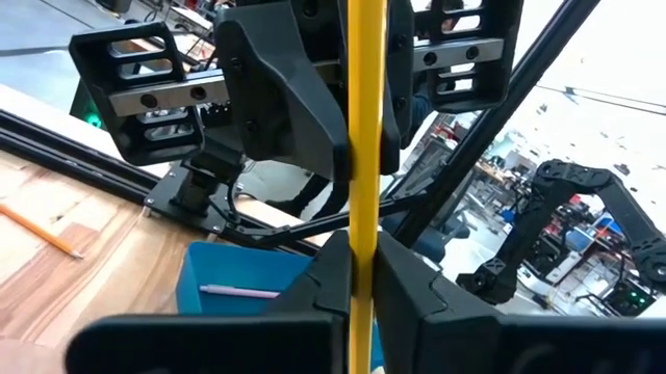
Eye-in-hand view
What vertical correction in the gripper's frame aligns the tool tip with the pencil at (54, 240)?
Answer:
Go 13.6 cm down.
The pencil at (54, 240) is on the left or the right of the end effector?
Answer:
Should be left.
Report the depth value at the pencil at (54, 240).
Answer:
The pencil at (54, 240) sits about 39.6 cm away.
